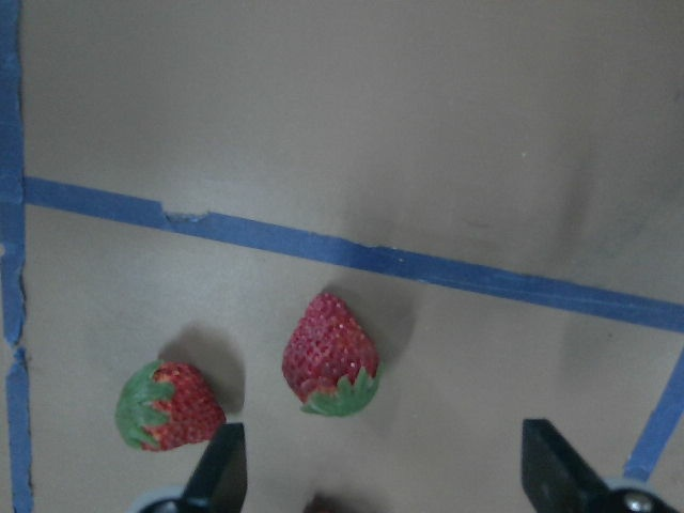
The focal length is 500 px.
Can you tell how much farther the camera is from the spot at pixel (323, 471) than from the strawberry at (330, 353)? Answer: approx. 4.6 cm
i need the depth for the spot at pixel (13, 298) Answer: approx. 18.5 cm
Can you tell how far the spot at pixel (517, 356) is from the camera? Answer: approx. 17.5 cm
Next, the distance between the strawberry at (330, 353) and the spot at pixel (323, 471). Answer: approx. 7.3 cm
